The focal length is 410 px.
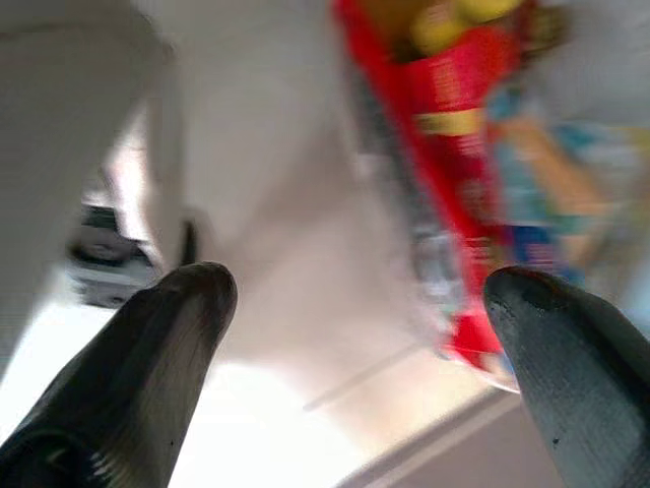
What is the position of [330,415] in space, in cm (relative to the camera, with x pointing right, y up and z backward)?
(0.6, -23.5, -55.3)

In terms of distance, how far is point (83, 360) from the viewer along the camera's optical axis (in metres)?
0.06

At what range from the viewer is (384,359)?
0.56 metres

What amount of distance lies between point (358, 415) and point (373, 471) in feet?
0.31

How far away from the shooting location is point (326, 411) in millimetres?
550

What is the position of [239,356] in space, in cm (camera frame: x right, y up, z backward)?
(-10.7, -14.2, -50.5)

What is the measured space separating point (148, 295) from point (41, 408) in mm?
22

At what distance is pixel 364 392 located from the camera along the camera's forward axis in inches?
22.17

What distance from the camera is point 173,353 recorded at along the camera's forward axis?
0.07 meters

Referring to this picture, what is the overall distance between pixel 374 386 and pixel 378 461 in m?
0.12

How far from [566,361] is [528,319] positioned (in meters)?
0.01

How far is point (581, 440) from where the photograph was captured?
0.07m

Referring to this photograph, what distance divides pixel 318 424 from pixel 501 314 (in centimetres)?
51.2

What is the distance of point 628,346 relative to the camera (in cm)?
6.3

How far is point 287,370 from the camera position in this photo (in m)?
0.53

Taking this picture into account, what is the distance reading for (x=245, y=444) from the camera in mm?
522

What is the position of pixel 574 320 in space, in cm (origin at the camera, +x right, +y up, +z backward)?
(4.2, -1.4, -7.0)

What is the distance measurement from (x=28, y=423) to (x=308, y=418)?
20.75 inches
